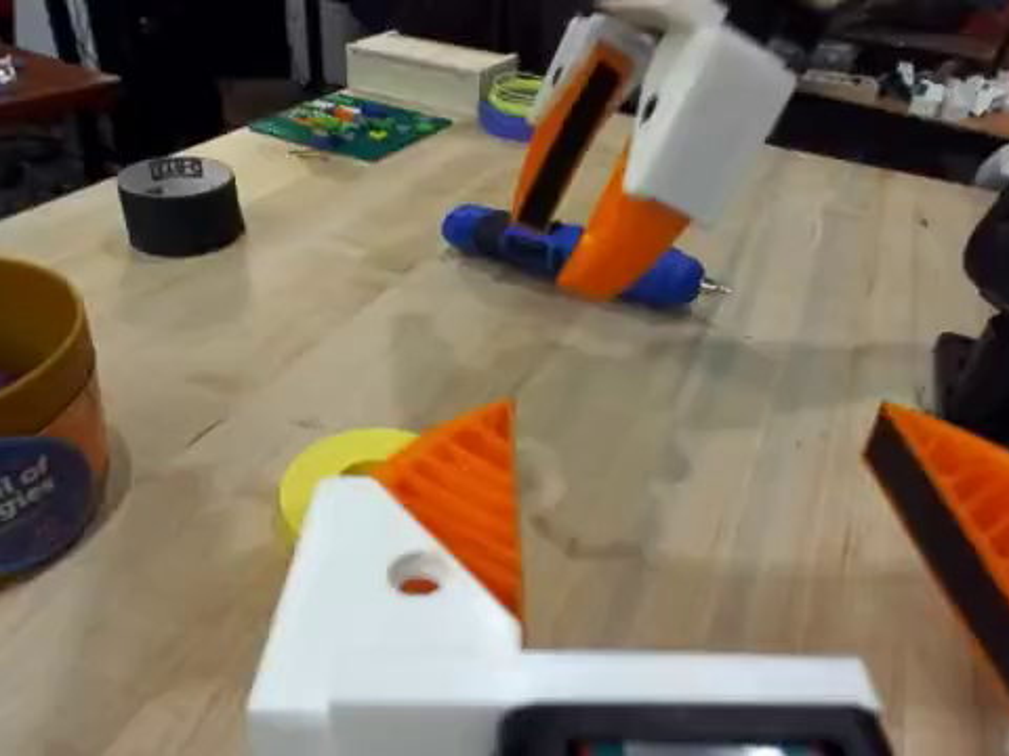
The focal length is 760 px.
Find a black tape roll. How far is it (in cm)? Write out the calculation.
Pixel: (177, 190)
Endpoints: (124, 217), (235, 195)
Apparent span = √((235 − 124)² + (217 − 195)²) = 113 px
Physical span ≈ 8.1 cm
Distance = focal length × physical span ÷ apparent span = 760 × 8.1 ÷ 113 = 54.5 cm
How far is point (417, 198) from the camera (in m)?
0.706
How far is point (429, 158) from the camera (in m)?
0.789
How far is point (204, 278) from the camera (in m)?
0.557
